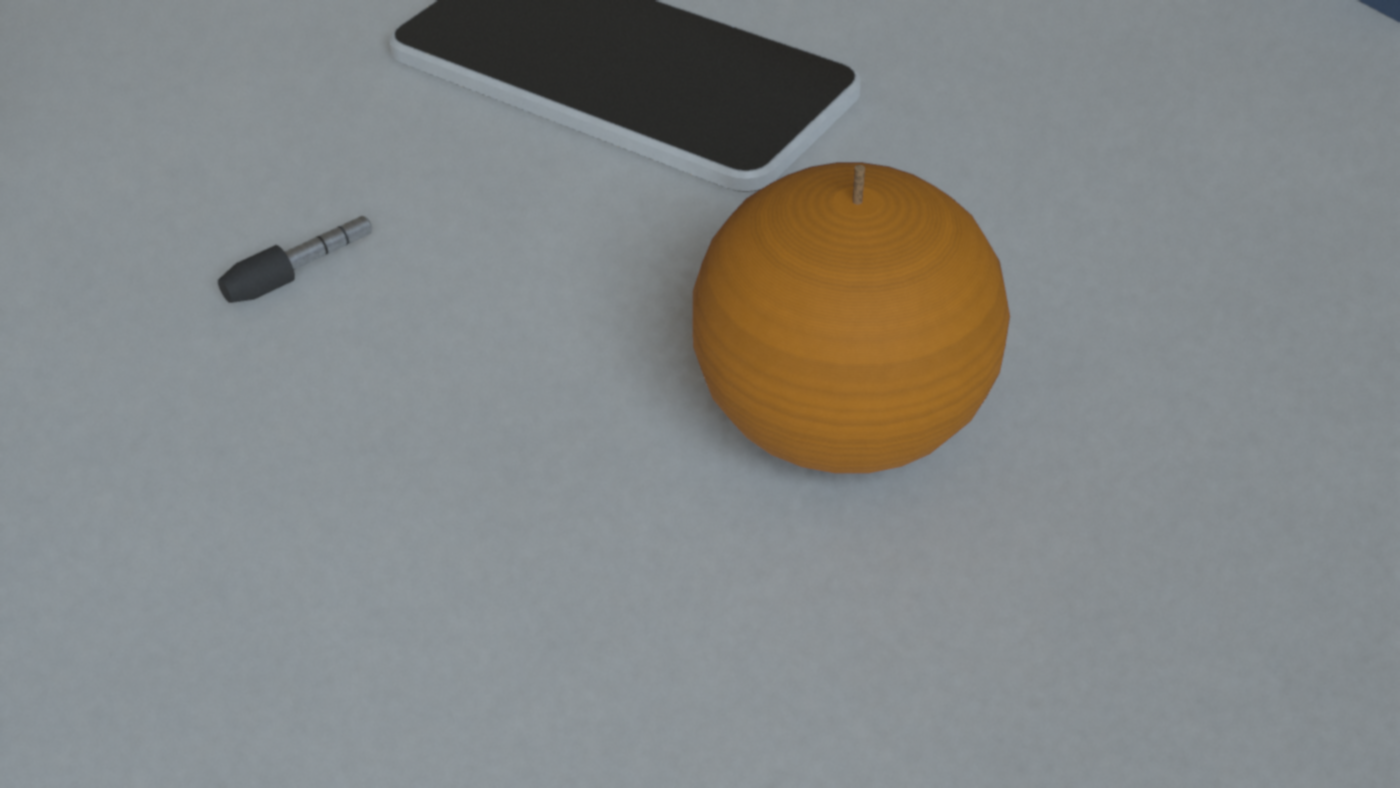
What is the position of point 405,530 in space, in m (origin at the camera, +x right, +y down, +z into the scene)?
(-0.077, 0.036, 0.453)

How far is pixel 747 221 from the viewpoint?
0.436 metres

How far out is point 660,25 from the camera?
2.028 ft

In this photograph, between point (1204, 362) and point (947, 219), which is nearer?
point (947, 219)

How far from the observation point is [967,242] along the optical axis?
431 mm

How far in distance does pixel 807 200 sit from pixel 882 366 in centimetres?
4.8

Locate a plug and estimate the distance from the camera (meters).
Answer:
[283,264], 0.518 meters

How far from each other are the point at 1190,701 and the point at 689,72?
287 millimetres

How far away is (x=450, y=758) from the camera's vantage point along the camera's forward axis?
401mm

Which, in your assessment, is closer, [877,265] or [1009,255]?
[877,265]

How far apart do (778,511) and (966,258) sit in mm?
85

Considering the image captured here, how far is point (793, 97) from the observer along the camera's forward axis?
584 millimetres

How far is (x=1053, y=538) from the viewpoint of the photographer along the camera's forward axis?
1.477ft

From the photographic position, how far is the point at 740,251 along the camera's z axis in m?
0.432

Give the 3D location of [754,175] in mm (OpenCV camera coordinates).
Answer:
(18, -70, 554)

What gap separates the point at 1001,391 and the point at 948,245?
0.078 metres

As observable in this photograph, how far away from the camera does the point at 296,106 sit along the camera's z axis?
0.597 meters

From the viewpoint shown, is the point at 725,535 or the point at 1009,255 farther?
the point at 1009,255
